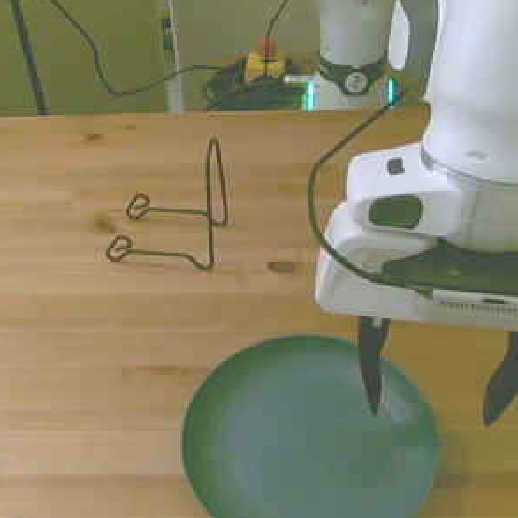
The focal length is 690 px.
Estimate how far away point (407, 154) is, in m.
0.457
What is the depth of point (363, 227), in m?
0.435
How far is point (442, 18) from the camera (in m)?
0.412
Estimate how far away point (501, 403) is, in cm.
50.3
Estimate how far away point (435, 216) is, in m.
0.413
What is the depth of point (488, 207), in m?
0.400
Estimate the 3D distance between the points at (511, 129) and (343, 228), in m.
0.119
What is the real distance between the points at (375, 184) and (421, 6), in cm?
11.6
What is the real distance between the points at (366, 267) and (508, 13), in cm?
18.6
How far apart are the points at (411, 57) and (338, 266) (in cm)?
14.3
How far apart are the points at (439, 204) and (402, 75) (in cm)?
9.2
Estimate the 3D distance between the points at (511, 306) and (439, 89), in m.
0.161
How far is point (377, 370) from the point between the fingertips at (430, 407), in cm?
6.3
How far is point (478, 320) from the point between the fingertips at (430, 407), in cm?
10.1
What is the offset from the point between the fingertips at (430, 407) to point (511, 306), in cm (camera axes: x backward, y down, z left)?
6.8, -9.1, -3.6
